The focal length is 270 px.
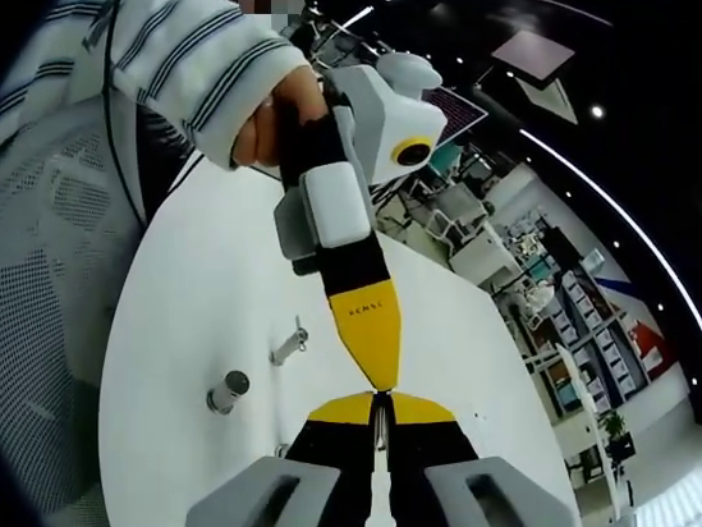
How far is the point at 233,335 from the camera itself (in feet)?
0.862

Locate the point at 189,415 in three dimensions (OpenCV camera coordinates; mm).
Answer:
(-143, 129, 178)

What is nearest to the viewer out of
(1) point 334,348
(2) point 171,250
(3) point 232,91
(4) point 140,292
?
(3) point 232,91

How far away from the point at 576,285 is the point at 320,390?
5.454 meters

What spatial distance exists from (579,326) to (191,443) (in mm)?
5371

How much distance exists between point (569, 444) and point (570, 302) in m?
3.196

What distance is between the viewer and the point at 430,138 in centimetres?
15.0

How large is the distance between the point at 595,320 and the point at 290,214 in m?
5.377

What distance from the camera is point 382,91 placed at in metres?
0.122

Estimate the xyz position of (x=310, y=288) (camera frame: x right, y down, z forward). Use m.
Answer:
(-0.060, 0.036, 0.391)

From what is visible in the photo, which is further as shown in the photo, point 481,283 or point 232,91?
point 481,283

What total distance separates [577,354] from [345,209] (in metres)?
5.246

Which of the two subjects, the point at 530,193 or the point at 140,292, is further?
the point at 530,193

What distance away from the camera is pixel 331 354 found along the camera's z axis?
33.4cm

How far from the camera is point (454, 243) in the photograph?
3.592 meters

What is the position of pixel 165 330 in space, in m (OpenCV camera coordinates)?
(-0.181, 0.062, 0.213)

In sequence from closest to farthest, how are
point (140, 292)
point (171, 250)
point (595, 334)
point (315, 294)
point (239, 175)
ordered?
point (140, 292), point (171, 250), point (315, 294), point (239, 175), point (595, 334)

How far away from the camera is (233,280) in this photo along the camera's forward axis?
30.9 cm

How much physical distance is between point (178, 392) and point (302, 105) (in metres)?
0.239

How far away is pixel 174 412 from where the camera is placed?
0.170 metres

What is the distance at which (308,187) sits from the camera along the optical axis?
3.96 inches

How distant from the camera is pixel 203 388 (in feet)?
0.670
